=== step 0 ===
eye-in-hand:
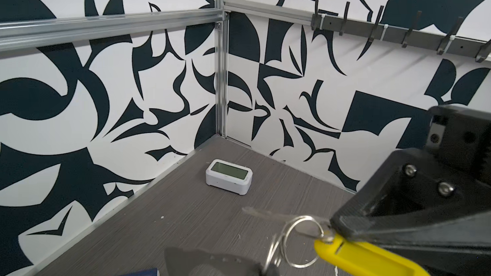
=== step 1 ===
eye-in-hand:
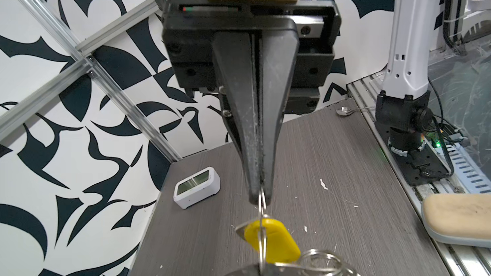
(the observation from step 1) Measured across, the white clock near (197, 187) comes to 3.2 inches.
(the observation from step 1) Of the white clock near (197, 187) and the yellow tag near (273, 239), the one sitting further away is the white clock.
